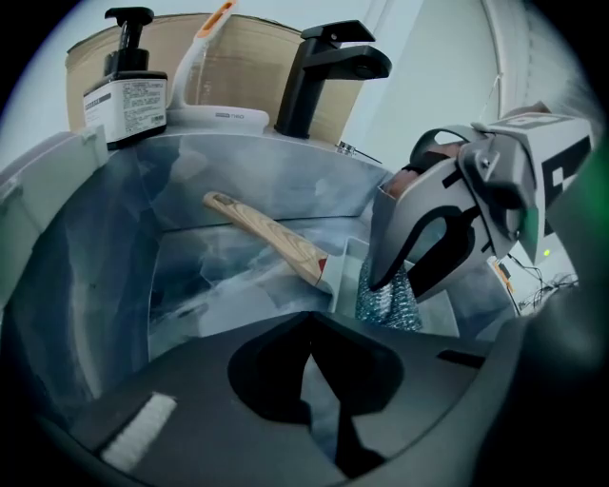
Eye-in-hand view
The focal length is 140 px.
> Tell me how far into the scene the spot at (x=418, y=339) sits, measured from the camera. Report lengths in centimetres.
4.8 centimetres
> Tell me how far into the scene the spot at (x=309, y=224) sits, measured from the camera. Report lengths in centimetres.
27.7 centimetres
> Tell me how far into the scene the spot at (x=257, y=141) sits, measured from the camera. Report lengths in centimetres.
14.2 centimetres
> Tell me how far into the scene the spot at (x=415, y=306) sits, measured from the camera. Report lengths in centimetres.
9.5 centimetres
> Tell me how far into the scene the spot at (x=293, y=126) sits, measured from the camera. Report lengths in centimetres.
17.9 centimetres
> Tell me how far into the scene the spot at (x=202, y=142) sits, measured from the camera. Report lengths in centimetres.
11.5 centimetres
